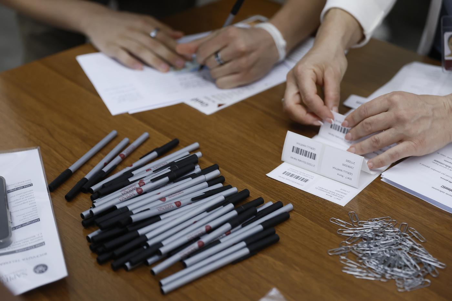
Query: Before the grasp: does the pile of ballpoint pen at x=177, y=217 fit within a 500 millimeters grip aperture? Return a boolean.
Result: True
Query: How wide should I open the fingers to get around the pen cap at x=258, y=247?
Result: My estimate is 9 millimeters.
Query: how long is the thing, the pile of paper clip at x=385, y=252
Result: Around 123 millimeters long.
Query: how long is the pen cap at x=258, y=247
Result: Roughly 56 millimeters.
